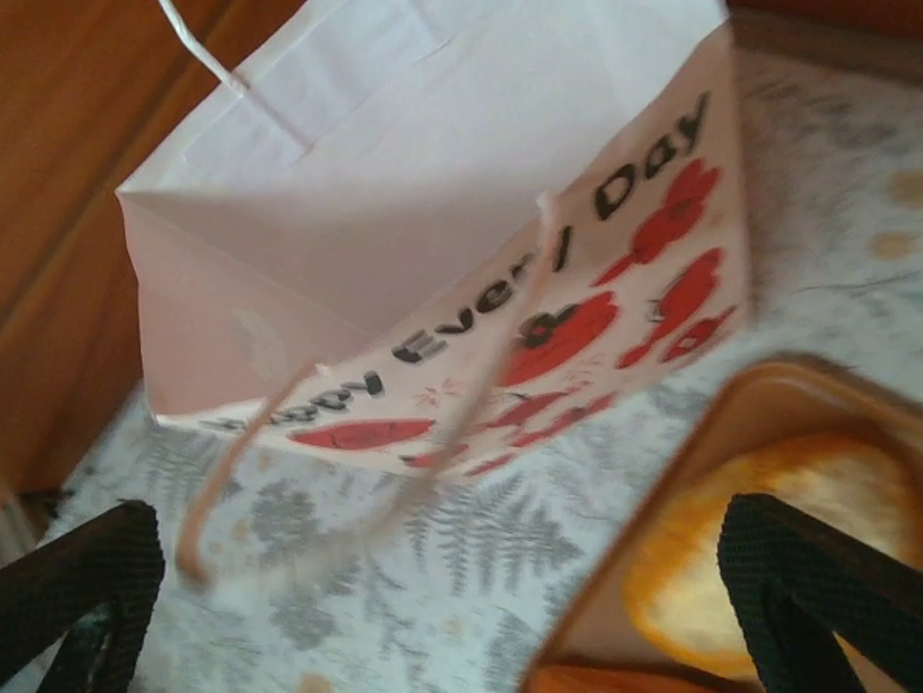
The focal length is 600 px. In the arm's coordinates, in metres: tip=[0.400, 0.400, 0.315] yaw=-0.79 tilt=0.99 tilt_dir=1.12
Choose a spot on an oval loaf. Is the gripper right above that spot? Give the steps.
Oval loaf: pixel (688, 566)
Going straight down, the gripper lands at: (666, 580)
Offset right in the image: about 0.011 m
Offset up in the image: about 0.006 m
Image right, in the arm's axes = (cos(yaw), sin(yaw)) = (cos(-0.79), sin(-0.79)) = (0.704, -0.710)
Image up, in the arm's axes = (-sin(yaw), cos(yaw)) = (0.710, 0.704)
Move = offset right * image right + offset up * image up = 0.011 * (0.704, -0.710) + 0.006 * (0.710, 0.704) = (0.012, -0.004) m
Goal = tip + move = (0.400, 0.400) + (0.012, -0.004) = (0.412, 0.396) m
Length of the move = sqrt(0.012^2 + (-0.004)^2) = 0.013 m
Lined up (within 0.02 m)? 0.013 < 0.02, so yes
